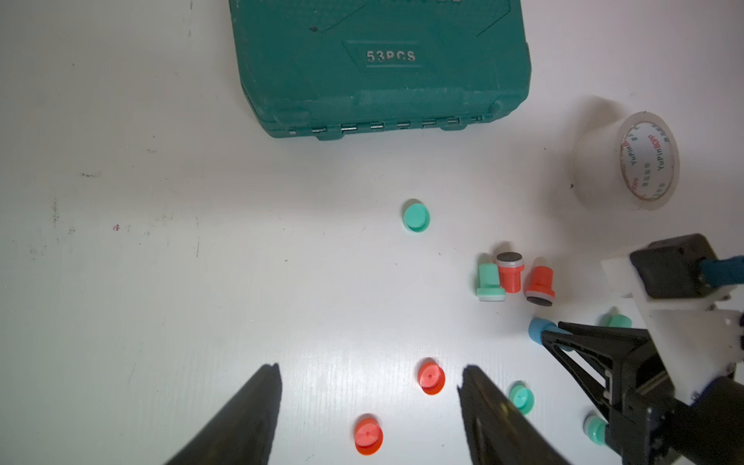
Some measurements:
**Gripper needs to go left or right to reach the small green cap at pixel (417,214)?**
Right

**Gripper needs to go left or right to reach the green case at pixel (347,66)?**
Left

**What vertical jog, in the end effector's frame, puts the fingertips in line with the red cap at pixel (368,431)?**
Down by 17.4 centimetres

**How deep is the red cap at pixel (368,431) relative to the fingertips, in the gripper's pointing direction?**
7.4 centimetres

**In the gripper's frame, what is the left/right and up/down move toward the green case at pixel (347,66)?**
Left by 1.8 centimetres, then up by 10.4 centimetres

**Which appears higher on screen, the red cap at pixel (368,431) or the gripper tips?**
The gripper tips

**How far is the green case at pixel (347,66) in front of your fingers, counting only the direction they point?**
16.1 centimetres

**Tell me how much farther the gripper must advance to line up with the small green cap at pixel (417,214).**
17.4 centimetres

